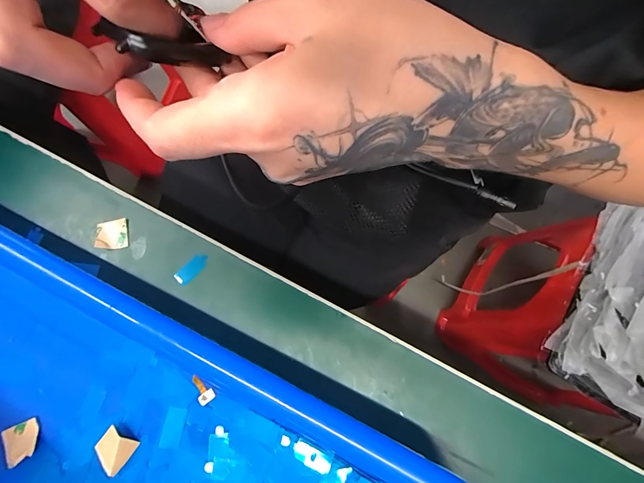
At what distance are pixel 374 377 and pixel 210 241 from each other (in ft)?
0.337

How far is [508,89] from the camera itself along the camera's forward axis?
0.364 feet

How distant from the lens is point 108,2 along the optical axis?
0.114 metres

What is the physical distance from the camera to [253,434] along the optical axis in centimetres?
13.0

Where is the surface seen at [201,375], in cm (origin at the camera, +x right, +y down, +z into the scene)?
(-5.2, 5.8, 13.8)

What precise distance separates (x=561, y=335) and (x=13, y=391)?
539mm

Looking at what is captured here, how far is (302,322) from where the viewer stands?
0.494ft

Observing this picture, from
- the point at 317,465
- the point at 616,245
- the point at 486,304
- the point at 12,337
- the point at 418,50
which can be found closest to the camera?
the point at 418,50

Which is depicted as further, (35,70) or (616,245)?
(616,245)

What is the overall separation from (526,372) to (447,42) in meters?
0.983

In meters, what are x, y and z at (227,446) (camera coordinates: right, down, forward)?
(-0.038, 0.084, 0.129)

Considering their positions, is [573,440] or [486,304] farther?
[486,304]

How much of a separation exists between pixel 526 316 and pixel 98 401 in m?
0.633

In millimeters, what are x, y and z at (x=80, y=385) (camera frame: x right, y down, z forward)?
(-107, 63, 140)

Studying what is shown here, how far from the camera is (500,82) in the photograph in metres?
0.110

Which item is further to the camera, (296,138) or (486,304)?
(486,304)

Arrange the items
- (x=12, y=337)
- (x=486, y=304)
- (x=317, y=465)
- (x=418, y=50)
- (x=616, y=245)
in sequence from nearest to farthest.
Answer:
(x=418, y=50)
(x=317, y=465)
(x=12, y=337)
(x=616, y=245)
(x=486, y=304)

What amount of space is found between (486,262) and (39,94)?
3.134ft

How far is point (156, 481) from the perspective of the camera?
127 millimetres

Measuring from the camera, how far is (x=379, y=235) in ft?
0.988

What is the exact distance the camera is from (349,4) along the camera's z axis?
4.18 inches

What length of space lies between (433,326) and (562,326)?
429mm

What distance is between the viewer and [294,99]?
0.100 metres
